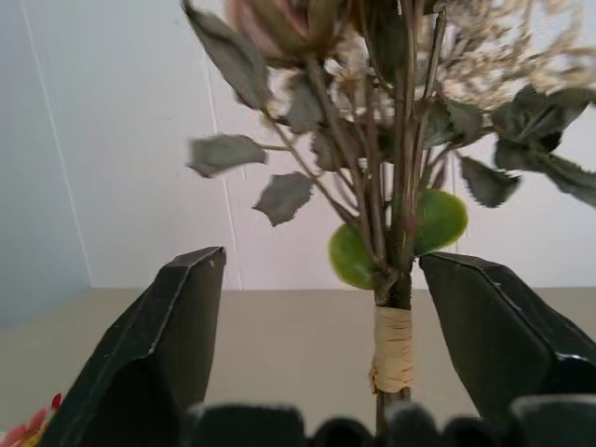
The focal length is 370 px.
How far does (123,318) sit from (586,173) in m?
0.141

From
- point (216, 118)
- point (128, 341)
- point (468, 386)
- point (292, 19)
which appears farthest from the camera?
point (216, 118)

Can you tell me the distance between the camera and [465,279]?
0.278 feet

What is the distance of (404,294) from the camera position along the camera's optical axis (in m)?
0.113

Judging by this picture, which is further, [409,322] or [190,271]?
[409,322]

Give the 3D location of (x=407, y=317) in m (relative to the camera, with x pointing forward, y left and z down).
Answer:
(0.114, -0.036, 0.029)

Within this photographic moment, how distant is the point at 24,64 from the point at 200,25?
930 millimetres

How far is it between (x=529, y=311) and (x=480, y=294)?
1.1 cm

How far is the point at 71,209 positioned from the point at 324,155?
908mm

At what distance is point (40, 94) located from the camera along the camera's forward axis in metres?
0.797

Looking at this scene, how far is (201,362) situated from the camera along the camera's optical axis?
0.078 m

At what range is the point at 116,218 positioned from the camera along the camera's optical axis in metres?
0.816

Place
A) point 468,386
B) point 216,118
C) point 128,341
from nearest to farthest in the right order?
point 128,341
point 468,386
point 216,118

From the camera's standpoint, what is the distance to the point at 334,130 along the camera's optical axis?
0.349 feet

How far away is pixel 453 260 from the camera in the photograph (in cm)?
9.5

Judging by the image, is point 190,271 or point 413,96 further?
point 413,96

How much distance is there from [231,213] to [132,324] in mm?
667

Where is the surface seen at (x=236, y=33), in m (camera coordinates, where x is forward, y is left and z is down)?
(0.102, 0.016, -0.053)

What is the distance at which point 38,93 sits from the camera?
2.618 feet

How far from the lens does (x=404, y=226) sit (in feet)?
0.349

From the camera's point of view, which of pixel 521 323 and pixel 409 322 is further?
pixel 409 322

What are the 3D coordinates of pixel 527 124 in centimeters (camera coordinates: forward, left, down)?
(11.9, -7.7, -3.2)
